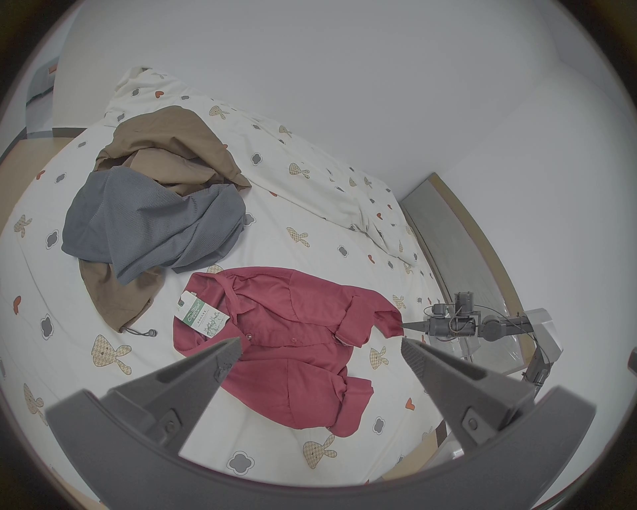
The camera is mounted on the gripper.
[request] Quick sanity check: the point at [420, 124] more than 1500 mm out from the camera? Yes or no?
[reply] No
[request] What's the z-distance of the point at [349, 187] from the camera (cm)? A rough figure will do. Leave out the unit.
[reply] 83
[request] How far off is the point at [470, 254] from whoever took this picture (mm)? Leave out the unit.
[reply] 868
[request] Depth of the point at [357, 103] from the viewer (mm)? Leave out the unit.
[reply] 728
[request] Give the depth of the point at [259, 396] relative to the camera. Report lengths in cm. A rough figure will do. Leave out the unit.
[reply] 21
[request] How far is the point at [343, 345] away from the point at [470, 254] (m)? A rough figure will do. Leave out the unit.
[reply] 1.06
